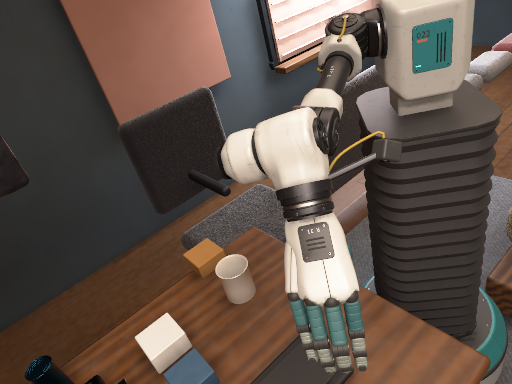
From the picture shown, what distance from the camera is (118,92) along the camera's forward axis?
7.296 ft

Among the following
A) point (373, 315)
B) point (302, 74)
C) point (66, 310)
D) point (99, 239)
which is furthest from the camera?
point (302, 74)

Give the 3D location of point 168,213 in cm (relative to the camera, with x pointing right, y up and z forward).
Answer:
(-67.1, -16.5, 281.1)

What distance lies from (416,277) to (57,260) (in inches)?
85.93

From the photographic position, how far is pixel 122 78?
2.216 meters

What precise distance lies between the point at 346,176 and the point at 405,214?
1294mm

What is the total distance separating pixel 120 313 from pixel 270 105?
199.0cm

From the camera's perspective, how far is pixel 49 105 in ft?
6.905

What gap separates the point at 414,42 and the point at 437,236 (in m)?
0.545

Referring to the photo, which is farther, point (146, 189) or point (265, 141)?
point (146, 189)

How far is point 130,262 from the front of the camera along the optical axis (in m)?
2.559

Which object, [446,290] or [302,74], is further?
[302,74]

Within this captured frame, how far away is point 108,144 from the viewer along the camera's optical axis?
93.61 inches

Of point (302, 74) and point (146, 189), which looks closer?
point (146, 189)

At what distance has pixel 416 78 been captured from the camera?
34.96 inches

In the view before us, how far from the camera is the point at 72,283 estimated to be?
2488 mm

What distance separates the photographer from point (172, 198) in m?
2.019

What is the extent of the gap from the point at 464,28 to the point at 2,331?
2.809 meters

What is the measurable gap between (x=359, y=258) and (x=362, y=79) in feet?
3.400

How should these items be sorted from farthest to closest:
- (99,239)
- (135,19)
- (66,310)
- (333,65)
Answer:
1. (99,239)
2. (66,310)
3. (135,19)
4. (333,65)

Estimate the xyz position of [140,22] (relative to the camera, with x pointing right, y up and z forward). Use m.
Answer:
(-0.690, 1.013, 2.190)

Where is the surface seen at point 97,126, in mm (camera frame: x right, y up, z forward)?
(-996, 412, 2303)

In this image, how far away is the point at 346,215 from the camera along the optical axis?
7.932 feet
